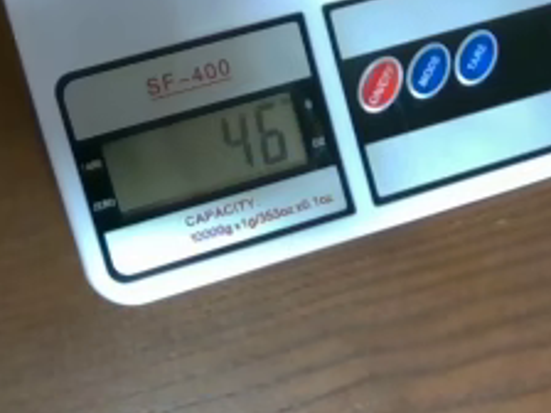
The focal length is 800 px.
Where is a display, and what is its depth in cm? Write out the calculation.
Location: (220, 148)
Edge pixels: (112, 179), (299, 127)
Apparent size = √((299 - 112)² + (179 - 127)²) = 194 px
True size ≈ 5.1 cm
Distance = focal length · true size / apparent size = 800 · 5.1 / 194 = 21.0 cm
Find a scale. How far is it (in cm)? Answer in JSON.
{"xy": [301, 33], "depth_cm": 21.0}
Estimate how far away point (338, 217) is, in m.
0.214
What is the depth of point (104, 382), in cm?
21.7
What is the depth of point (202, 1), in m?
0.206
